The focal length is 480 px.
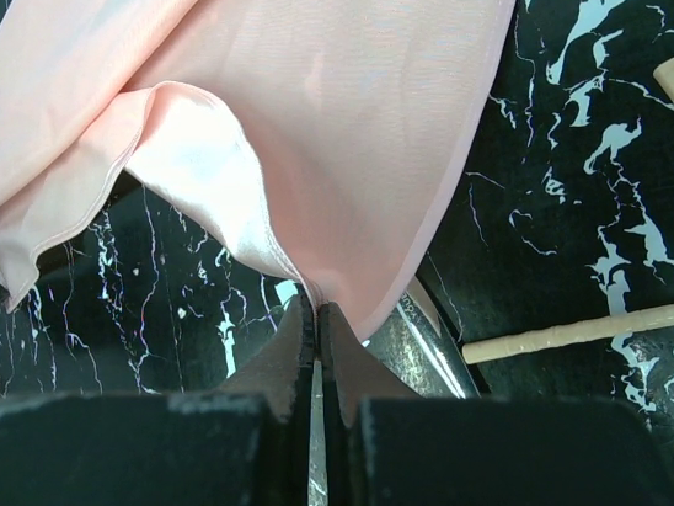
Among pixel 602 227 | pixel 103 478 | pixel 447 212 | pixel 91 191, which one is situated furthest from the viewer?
pixel 91 191

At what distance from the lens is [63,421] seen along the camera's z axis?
1.30 inches

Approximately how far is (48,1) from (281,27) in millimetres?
205

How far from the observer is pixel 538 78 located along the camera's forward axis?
0.189 meters

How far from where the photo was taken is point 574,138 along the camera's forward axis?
0.598 ft

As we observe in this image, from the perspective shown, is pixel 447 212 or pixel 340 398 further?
pixel 447 212

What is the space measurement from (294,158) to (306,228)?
4.0 centimetres

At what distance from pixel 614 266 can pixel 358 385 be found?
0.444 feet

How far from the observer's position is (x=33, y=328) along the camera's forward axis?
370 mm

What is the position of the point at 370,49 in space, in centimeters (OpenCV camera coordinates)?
(1.5, -9.2, 21.8)

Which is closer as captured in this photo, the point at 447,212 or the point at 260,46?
the point at 447,212

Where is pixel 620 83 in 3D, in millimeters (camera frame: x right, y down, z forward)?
(102, -61, 175)

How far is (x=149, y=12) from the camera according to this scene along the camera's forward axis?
0.272 m

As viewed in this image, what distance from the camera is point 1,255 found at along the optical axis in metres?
0.369

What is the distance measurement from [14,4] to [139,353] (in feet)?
0.911

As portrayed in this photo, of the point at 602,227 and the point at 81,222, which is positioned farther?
the point at 81,222

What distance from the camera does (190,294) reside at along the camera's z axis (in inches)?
11.15

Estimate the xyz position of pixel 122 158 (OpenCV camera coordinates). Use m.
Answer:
(-0.133, -0.059, 0.293)

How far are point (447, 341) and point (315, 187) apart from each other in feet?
0.298

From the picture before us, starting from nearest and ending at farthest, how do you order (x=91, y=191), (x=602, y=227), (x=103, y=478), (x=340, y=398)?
(x=103, y=478) < (x=340, y=398) < (x=602, y=227) < (x=91, y=191)

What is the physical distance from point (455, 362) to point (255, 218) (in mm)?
107

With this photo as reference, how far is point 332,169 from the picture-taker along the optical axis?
225 millimetres

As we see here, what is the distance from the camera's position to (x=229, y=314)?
0.268 m
